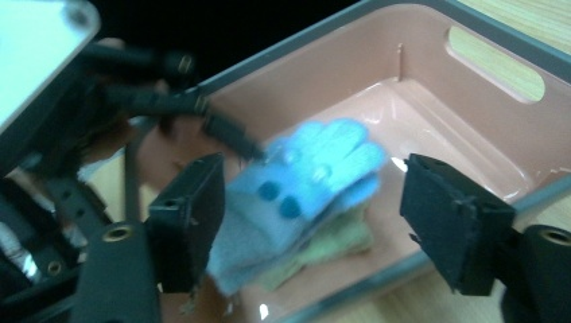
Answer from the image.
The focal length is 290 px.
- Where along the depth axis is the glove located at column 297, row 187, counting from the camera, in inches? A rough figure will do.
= 7
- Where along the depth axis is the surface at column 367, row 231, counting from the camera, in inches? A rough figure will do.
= 7
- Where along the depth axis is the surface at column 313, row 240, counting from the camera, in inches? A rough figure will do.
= 7
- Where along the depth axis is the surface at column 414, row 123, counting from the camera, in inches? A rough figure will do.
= 10
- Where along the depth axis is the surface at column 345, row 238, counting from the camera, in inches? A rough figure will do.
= 7
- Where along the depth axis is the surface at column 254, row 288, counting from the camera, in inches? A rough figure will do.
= 9
